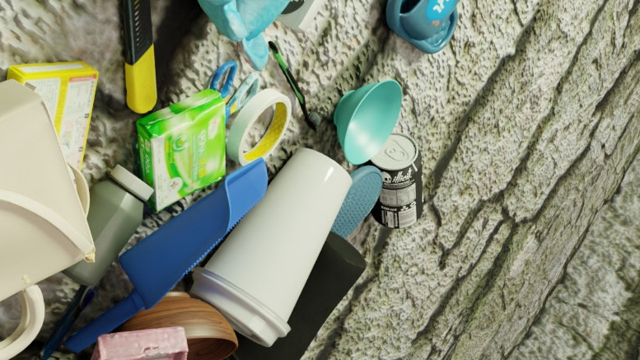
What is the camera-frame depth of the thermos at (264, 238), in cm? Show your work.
Edges: (350, 174), (227, 320)
Real size parallel to the image plane ~ 23.0 cm
Size in pixels = sqrt((350 - 227)**2 + (320 - 174)**2) = 191 px
Focal length ~ 760 px
Distance from the camera = focal length * real size / size in pixels = 760 * 23.0 / 191 = 91.5 cm
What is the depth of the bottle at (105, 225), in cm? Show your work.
Edges: (135, 176), (67, 277)
Real size parallel to the image plane ~ 11.5 cm
Size in pixels = sqrt((135 - 67)**2 + (277 - 176)**2) = 122 px
Distance from the camera = focal length * real size / size in pixels = 760 * 11.5 / 122 = 71.6 cm
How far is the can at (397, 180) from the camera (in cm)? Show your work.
Edges: (396, 133), (397, 228)
Real size parallel to the image plane ~ 14.1 cm
Size in pixels = sqrt((397 - 396)**2 + (228 - 133)**2) = 95 px
Distance from the camera = focal length * real size / size in pixels = 760 * 14.1 / 95 = 112.8 cm
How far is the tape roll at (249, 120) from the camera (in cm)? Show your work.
Edges: (277, 90), (238, 164)
Real size parallel to the image plane ~ 9.5 cm
Size in pixels = sqrt((277 - 238)**2 + (164 - 90)**2) = 84 px
Distance from the camera = focal length * real size / size in pixels = 760 * 9.5 / 84 = 86.0 cm
